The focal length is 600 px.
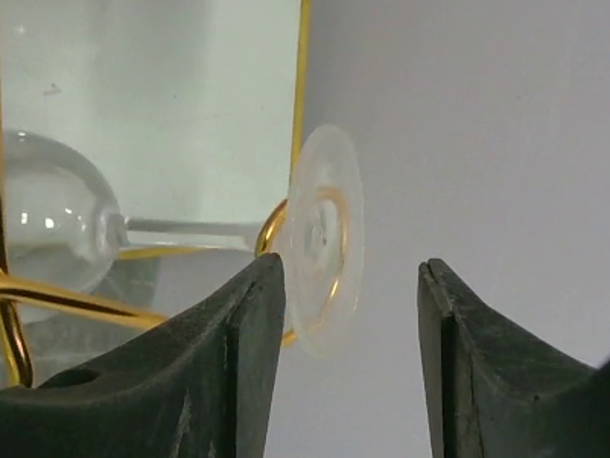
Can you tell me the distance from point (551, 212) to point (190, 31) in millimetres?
255

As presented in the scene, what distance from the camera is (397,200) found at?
1.407ft

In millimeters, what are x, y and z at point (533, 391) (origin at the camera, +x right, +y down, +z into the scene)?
(24, 17, 62)

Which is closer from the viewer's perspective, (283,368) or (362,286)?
(362,286)

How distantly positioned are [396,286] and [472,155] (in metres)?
0.110

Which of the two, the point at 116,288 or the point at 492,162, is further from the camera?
the point at 116,288

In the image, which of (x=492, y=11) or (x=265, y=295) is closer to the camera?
(x=265, y=295)

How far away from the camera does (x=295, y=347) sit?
487 millimetres

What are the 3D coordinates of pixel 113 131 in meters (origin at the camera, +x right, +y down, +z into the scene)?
(-0.117, -0.060, 0.380)

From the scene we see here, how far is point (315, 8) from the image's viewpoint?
1.480 ft

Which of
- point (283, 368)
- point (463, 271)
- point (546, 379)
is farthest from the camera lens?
point (283, 368)

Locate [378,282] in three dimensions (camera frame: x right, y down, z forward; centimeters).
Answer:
(5.5, 3.9, 44.3)

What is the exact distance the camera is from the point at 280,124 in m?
0.419

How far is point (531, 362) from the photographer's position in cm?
7.8

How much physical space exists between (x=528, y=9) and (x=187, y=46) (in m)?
0.219

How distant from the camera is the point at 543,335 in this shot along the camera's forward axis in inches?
14.97

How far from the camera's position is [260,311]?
113mm

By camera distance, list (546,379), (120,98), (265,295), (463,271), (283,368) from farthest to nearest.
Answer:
(283,368) > (463,271) > (120,98) > (265,295) > (546,379)

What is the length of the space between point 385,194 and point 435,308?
326mm

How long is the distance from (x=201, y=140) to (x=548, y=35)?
236 mm

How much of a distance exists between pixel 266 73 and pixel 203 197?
9.5 centimetres

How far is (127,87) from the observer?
1.222ft

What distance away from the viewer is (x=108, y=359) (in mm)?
84
